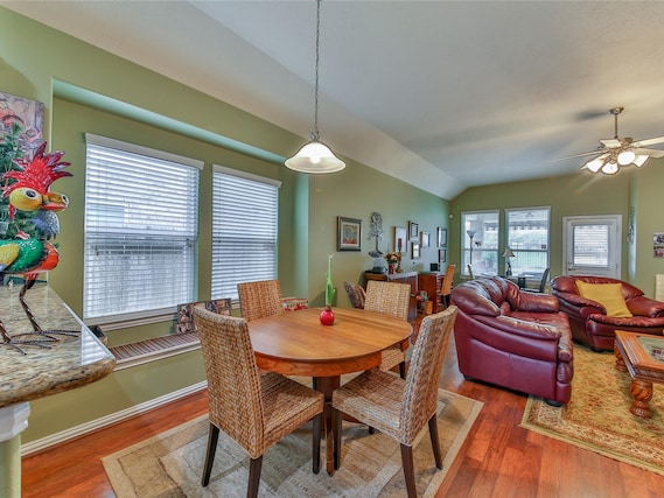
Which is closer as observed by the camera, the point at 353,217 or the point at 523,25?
the point at 523,25

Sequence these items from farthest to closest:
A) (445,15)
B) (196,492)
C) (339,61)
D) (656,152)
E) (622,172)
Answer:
(622,172)
(656,152)
(339,61)
(445,15)
(196,492)

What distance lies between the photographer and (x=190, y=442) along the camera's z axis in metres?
1.96

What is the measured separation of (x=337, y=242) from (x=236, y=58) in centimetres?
251

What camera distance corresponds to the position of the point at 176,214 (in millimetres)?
2802

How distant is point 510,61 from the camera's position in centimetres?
253

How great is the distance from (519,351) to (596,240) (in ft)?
17.2

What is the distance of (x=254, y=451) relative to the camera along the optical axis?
1.35 meters

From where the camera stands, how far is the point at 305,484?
1626 mm

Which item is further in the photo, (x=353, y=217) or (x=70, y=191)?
(x=353, y=217)

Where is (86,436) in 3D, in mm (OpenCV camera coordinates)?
(-1759, 1345, 1989)

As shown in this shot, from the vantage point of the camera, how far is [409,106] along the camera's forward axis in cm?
337

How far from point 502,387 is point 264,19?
149 inches

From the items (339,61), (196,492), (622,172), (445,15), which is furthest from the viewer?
(622,172)

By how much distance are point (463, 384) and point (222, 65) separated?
373 centimetres

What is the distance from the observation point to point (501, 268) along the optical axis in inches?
281

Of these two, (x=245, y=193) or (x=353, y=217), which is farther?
(x=353, y=217)

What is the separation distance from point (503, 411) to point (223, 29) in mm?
3809

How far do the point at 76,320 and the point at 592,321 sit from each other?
201 inches

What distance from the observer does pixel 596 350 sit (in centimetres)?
375

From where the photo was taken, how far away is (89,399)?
2.03 m

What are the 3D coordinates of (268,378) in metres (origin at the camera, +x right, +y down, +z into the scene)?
(-0.41, 0.83, 1.81)

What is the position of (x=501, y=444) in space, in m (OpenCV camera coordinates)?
(1.17, 1.36, 1.99)
